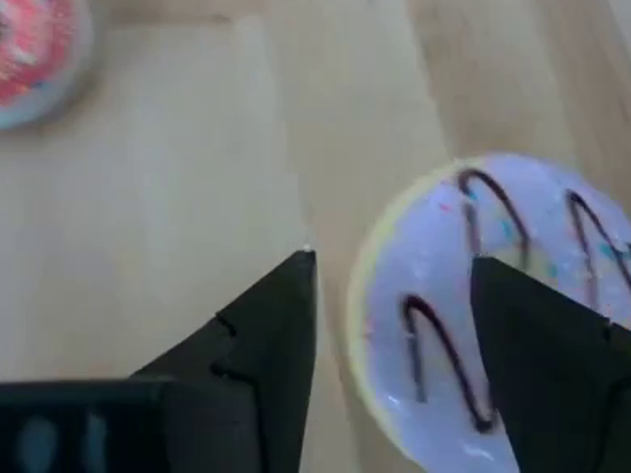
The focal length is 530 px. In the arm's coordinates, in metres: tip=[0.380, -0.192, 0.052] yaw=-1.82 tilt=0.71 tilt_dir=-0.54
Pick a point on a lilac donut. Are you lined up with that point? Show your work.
Lilac donut: at (545, 221)
Where the gripper would land if lowered straight down: (389, 283)
Gap right in the image ≈ 0.039 m
Gap up in the image ≈ 0.015 m
Image right, in the arm's axes = (cos(yaw), sin(yaw)) = (cos(-1.82), sin(-1.82)) = (-0.247, -0.969)
Image up, in the arm's axes = (-sin(yaw), cos(yaw)) = (0.969, -0.247)
Move = gap right * image right + gap up * image up = 0.039 * (-0.247, -0.969) + 0.015 * (0.969, -0.247) = (0.005, -0.041) m
New position = tip + move = (0.380, -0.192) + (0.005, -0.041) = (0.385, -0.233) m
Length of the move = sqrt(0.005^2 + (-0.041)^2) = 0.041 m
Lined up (within 0.02 m)? 0.041 >= 0.02, so no
